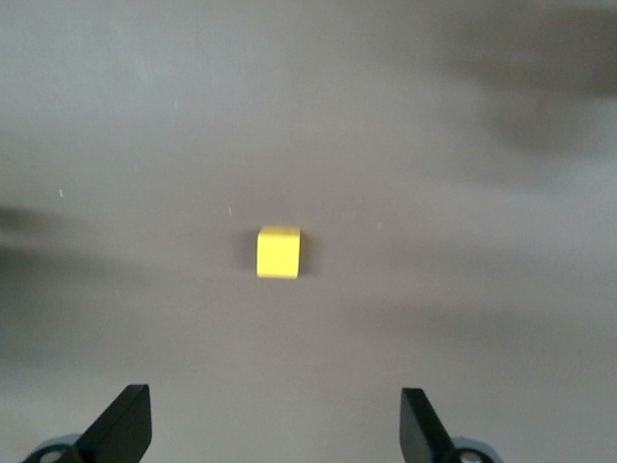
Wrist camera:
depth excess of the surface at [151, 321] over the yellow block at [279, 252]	8.0 centimeters
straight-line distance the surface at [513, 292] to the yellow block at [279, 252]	31.5 centimeters
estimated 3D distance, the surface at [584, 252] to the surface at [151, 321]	58.1 centimeters
